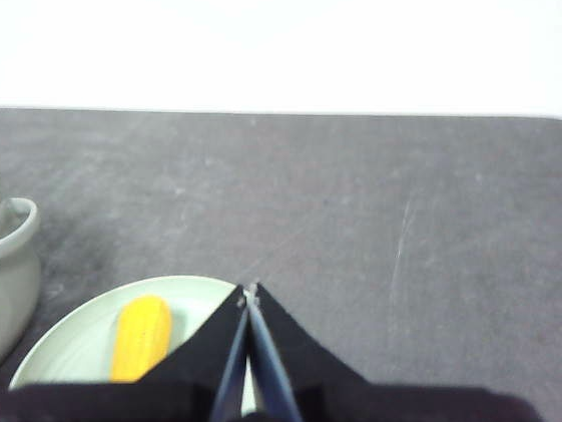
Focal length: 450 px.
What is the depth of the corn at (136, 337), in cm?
34.2
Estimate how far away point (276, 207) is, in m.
0.541
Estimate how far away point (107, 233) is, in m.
0.515
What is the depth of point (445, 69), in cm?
71.4
